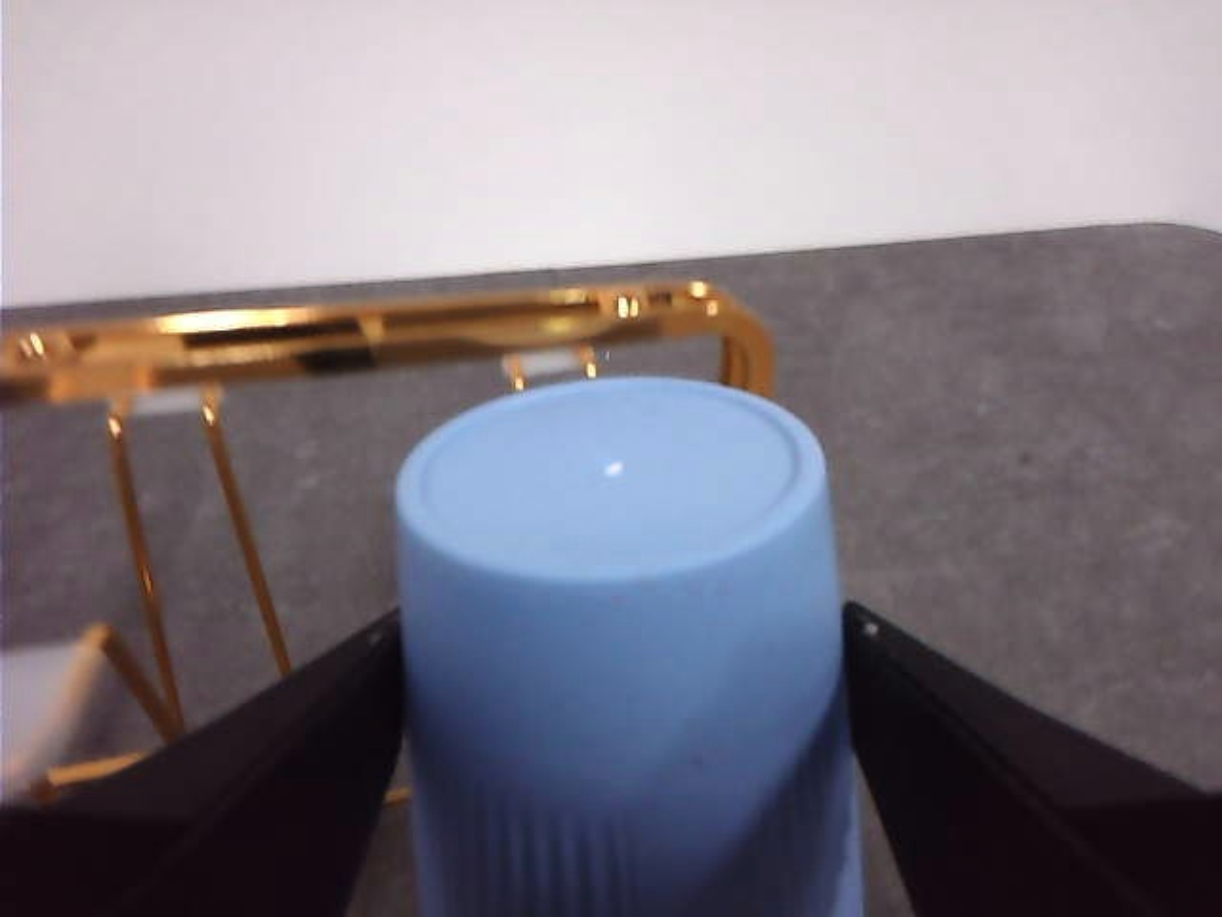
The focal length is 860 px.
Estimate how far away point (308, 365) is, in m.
0.14
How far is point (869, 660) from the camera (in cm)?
11.6
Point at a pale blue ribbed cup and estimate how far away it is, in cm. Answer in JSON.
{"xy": [621, 591], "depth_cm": 9.2}
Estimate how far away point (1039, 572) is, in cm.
37.3
